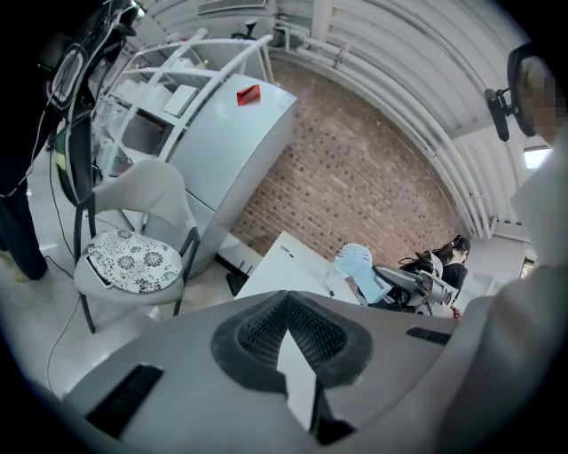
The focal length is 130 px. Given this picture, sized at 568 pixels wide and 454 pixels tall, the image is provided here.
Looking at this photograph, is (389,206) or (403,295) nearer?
(403,295)

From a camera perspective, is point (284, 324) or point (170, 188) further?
point (170, 188)

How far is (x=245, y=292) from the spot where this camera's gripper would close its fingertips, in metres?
0.226

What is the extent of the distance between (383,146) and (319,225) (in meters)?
1.167

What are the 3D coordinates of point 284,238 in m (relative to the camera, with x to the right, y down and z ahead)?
(-0.014, 0.095, 0.979)

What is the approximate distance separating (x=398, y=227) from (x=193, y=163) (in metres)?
2.013

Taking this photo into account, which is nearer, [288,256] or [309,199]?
[288,256]

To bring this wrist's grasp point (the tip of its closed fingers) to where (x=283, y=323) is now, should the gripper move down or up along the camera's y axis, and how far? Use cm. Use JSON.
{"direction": "down", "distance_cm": 2.6}

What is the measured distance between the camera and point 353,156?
4.011ft

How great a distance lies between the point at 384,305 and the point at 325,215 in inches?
46.22

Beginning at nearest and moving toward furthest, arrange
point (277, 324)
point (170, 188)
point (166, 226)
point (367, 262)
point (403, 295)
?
point (277, 324)
point (403, 295)
point (367, 262)
point (170, 188)
point (166, 226)

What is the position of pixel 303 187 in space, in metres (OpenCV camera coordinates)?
(0.173, -0.372, 1.292)

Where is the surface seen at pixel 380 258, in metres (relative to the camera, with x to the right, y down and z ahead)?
(1.089, 0.388, 1.357)

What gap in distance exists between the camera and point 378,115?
1129mm

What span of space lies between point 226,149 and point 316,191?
2.923 feet

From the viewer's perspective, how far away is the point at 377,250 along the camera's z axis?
1.345 m

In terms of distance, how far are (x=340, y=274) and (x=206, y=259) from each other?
1.126m

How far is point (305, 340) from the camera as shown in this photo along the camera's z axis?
7.9 cm

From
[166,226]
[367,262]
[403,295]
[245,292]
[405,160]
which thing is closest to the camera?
[403,295]

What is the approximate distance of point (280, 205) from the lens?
4.345 ft

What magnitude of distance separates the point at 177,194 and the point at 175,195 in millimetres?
11

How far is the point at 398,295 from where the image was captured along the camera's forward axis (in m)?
0.188

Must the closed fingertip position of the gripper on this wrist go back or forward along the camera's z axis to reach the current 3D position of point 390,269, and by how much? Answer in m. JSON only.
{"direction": "forward", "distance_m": 0.087}

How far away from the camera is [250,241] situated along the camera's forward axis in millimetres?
1385

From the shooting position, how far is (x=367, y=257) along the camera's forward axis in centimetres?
25.3

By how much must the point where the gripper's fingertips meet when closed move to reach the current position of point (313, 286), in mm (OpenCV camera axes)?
(106, 205, 417)

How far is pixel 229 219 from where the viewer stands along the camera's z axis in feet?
3.535
